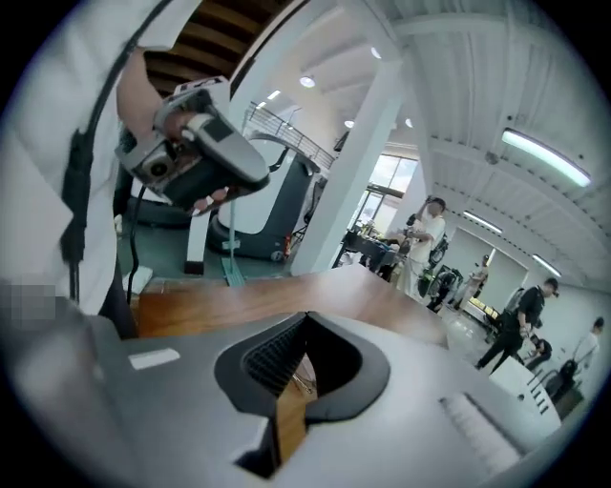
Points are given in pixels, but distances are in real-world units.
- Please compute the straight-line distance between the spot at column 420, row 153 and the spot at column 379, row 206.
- around 3.90 m
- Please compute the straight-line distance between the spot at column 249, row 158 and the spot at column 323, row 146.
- around 7.77 m
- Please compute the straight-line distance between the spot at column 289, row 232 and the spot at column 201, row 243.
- around 0.78 m
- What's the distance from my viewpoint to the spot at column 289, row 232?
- around 1.38 m
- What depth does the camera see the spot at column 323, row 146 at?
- around 6.32 m
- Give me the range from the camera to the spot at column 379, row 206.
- around 5.74 m
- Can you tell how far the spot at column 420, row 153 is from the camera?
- around 1.99 m
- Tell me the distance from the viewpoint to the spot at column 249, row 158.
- around 0.11 m
